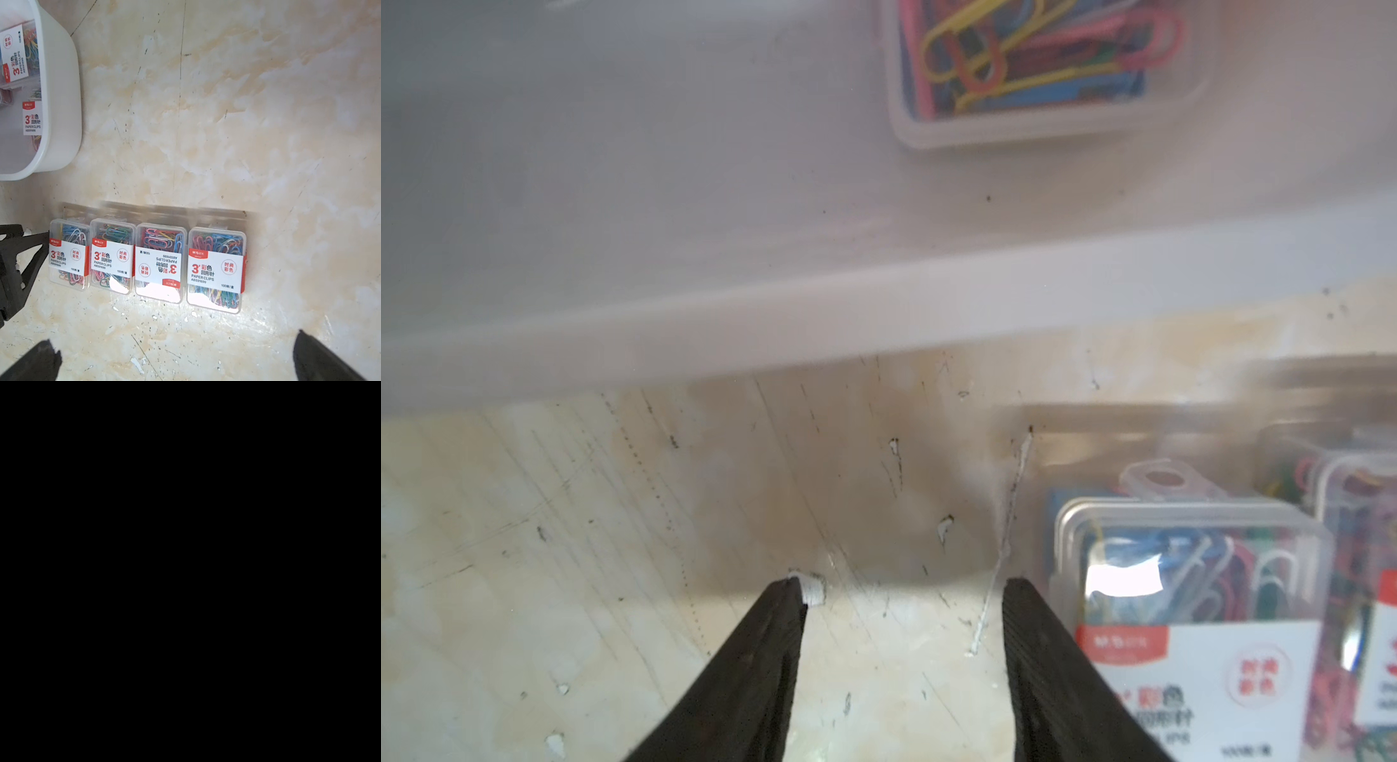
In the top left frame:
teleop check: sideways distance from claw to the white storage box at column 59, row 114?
My estimate is 10.8 cm left.
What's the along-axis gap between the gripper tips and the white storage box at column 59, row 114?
Around 17.5 cm to go.
